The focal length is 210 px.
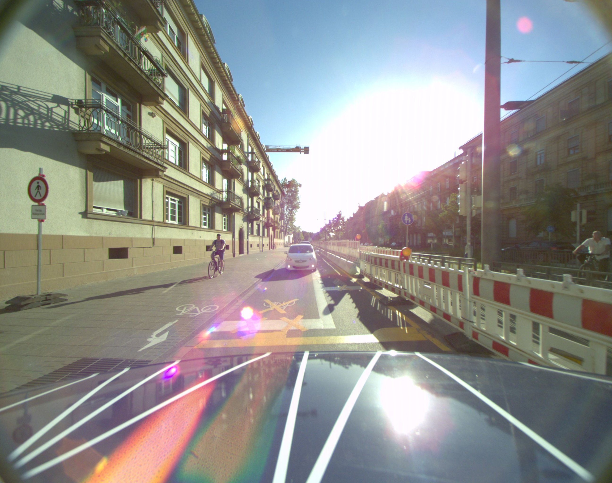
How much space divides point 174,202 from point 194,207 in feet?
5.16

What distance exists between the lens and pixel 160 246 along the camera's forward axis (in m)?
10.3

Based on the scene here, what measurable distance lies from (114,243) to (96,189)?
6.36 feet

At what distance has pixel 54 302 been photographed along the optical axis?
4.87m

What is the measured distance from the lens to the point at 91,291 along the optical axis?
652cm

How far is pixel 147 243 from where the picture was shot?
372 inches

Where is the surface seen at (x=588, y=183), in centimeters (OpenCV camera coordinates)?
(2862, -613, 2190)

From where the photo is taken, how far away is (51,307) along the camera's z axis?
190 inches

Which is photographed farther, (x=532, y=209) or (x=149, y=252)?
(x=532, y=209)

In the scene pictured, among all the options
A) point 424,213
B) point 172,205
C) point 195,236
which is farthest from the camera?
point 424,213

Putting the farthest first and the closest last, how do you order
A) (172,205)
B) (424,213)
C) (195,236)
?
(424,213)
(195,236)
(172,205)

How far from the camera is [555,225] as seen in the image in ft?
65.9

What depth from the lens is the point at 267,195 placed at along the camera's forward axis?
37.8 m

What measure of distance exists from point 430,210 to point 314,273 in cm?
4972

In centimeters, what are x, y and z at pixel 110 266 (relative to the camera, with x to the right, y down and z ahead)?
(-708, 82, 772)

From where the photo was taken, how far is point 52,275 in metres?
5.97

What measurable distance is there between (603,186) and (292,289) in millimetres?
32199

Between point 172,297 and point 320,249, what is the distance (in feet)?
87.2

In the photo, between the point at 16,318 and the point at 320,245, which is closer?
the point at 16,318

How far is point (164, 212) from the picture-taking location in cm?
1064

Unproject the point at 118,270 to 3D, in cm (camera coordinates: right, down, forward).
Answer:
(-707, 100, 805)

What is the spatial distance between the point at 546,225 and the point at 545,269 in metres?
15.6

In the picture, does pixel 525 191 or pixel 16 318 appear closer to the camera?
pixel 16 318
